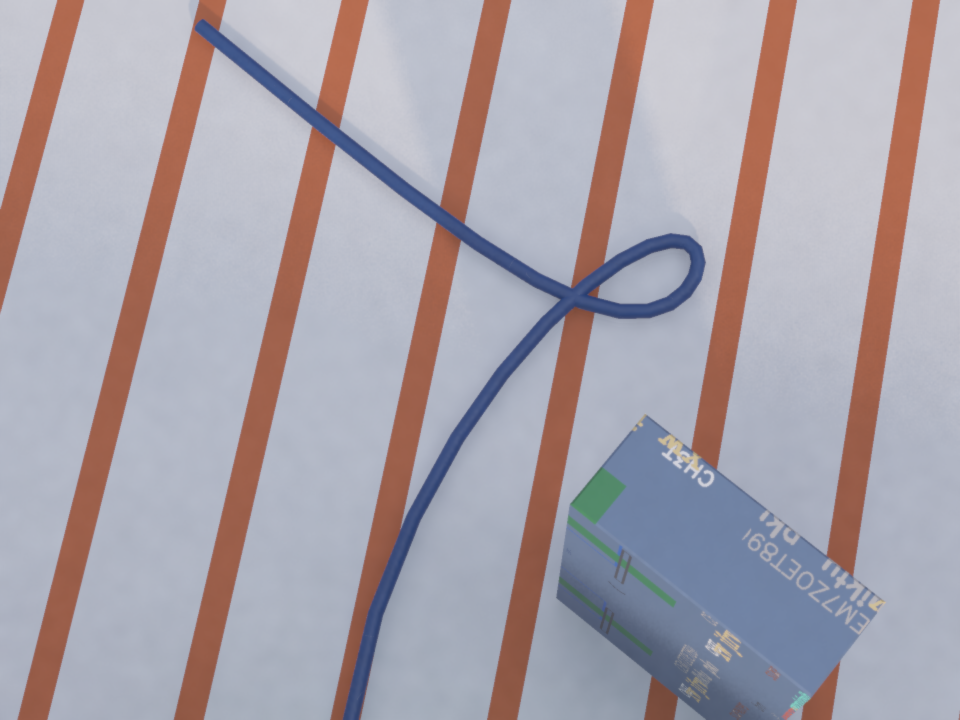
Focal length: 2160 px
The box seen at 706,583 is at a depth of 0.674 metres.
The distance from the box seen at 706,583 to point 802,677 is 0.041 metres.
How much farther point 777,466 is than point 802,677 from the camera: 0.201 metres.
